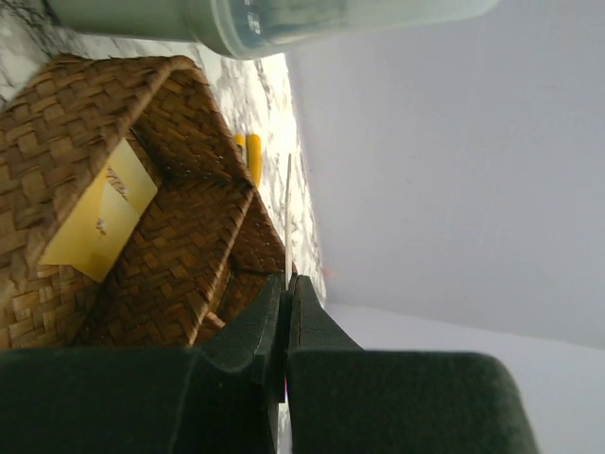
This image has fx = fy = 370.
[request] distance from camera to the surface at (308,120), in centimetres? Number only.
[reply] 56.0
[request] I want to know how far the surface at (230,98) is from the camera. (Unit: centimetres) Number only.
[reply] 36.4
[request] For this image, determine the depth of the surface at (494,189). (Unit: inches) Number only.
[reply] 21.5
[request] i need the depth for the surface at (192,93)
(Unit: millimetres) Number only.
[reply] 198
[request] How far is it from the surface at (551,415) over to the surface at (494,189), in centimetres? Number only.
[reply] 45.2
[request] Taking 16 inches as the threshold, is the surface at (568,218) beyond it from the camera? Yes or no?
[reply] Yes.
